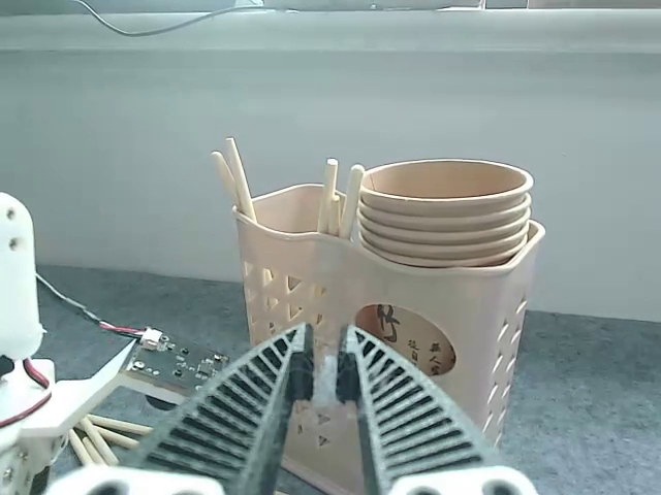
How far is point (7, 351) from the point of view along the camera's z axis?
17.5cm

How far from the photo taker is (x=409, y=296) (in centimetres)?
19.1

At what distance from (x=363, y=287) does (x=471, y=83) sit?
0.282m

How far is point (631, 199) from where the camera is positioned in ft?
1.366

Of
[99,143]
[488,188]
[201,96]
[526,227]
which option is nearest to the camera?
[526,227]

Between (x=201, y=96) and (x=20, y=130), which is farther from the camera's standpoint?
(x=20, y=130)

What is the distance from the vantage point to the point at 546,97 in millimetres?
401

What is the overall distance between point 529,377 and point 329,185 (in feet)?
0.856

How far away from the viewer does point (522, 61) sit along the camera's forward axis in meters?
0.395

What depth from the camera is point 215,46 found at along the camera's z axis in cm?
43.2

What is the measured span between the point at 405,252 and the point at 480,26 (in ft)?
0.895

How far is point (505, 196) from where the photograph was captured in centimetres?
17.0

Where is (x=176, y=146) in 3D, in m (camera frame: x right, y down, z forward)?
(-0.176, -0.108, 0.496)

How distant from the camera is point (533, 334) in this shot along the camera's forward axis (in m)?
0.431

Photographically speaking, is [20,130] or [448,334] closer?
[448,334]

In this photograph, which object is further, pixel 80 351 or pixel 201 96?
pixel 201 96

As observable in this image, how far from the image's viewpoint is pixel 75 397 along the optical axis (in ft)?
0.579

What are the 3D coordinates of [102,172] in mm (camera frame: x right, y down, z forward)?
(-269, -85, 526)

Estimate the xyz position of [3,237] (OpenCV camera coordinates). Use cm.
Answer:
(-11.9, -0.4, 16.4)

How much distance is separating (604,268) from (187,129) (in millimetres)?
436

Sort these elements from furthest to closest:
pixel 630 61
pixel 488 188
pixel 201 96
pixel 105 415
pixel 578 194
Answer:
pixel 201 96
pixel 578 194
pixel 630 61
pixel 105 415
pixel 488 188

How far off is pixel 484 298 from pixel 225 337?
300 mm

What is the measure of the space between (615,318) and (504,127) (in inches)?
8.58
